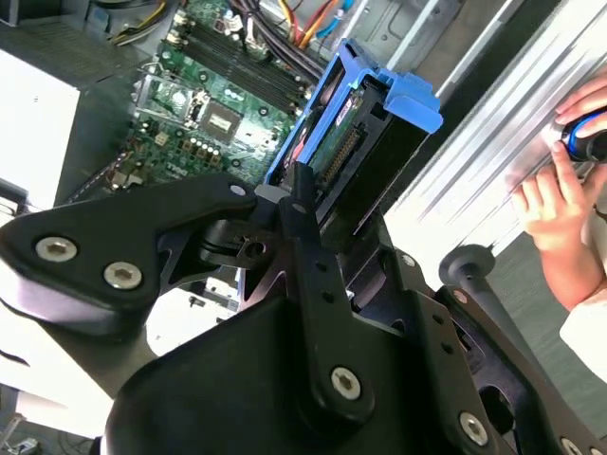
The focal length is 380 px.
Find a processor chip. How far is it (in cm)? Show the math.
Location: (220, 122)
Edge pixels: (204, 114), (236, 130)
Span in the image = √((236 − 204)² + (130 − 114)²) = 36 px
Physical span ≈ 4.1 cm
Depth = focal length × physical span / span in the image = 380 × 4.1 / 36 = 43.3 cm
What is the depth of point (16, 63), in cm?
27.6
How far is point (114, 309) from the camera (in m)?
0.062
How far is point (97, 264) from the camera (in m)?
0.067
